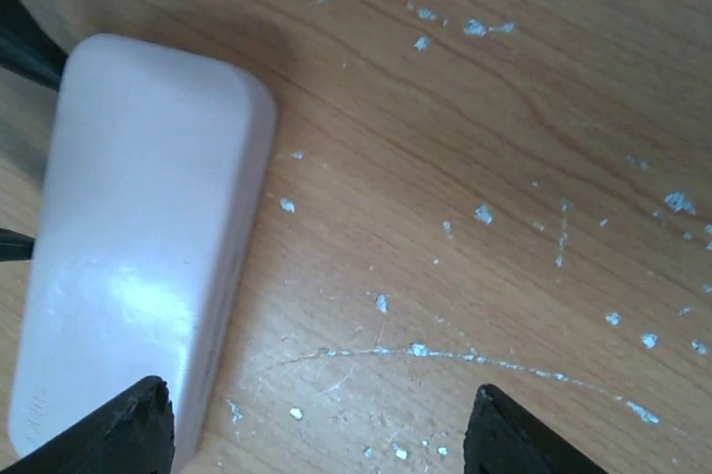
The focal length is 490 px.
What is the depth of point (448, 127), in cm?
16.0
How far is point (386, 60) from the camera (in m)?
0.16
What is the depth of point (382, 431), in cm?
17.9
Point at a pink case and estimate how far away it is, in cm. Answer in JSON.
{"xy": [164, 130], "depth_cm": 15.1}
